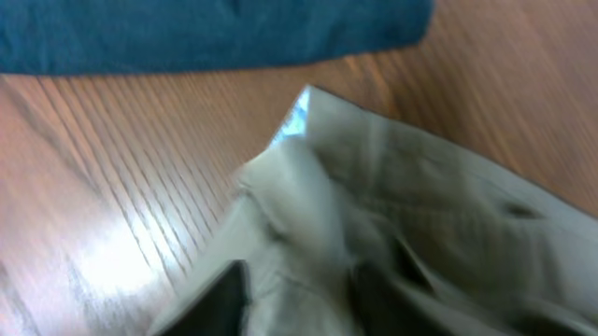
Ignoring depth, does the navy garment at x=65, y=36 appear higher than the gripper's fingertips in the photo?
yes
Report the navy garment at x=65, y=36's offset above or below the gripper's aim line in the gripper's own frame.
6.4 cm up
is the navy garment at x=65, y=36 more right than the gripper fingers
no
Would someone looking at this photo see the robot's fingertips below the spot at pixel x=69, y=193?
yes
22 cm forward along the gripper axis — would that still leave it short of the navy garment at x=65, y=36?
no
